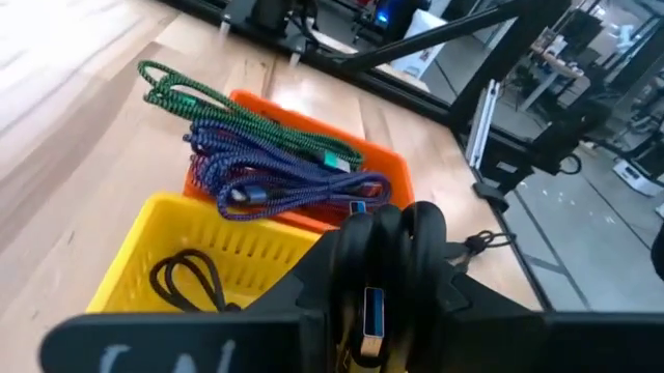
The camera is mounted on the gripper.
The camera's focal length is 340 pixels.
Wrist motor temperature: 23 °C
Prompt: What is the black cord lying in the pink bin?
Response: The bin holding the black cord is yellow, not pink.

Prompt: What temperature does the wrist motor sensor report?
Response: 23 °C

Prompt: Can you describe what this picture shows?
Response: A black gripper is above a wooden table holding a yellow bin with a black cord and an orange bin with green and purple braided cables, with a cluttered workspace in the background.

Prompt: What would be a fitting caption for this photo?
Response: A black gripper reaches over coiled cables and colourful plastic bins on a wooden tabletop.

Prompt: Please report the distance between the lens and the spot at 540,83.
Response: Depth: 189.5 in.

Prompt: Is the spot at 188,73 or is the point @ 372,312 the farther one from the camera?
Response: That would be the spot at 188,73.

